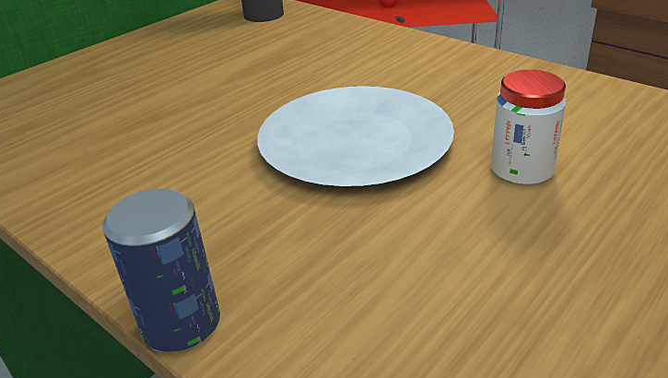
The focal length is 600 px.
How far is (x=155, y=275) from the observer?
0.44 m

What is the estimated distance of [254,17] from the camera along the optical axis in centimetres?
111.6

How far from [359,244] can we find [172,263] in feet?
0.67

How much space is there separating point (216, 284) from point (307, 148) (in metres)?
0.23

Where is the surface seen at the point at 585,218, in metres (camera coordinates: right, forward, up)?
(0.252, 0.598, -0.030)

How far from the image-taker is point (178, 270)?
451 mm

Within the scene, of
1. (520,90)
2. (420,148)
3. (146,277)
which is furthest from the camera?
(420,148)

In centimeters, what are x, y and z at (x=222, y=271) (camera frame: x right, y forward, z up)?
(-10.5, 57.3, -7.7)

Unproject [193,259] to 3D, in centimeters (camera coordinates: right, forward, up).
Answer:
(-10.5, 46.0, -5.3)

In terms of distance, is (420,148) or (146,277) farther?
(420,148)

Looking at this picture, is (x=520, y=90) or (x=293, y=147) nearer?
(x=520, y=90)

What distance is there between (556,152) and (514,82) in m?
0.09

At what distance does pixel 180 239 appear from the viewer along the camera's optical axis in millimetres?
440

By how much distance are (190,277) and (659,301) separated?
1.270ft

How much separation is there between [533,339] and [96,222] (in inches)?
17.78

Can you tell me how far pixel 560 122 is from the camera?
612 millimetres

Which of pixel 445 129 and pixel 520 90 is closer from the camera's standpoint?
pixel 520 90

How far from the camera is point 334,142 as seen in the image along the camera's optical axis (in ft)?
2.44

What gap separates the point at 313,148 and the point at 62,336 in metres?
0.81

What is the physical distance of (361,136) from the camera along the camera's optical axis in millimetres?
749

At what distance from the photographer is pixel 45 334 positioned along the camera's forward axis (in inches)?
47.68

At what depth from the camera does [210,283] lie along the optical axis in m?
0.49

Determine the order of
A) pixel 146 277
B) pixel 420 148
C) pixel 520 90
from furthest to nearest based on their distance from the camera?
1. pixel 420 148
2. pixel 520 90
3. pixel 146 277
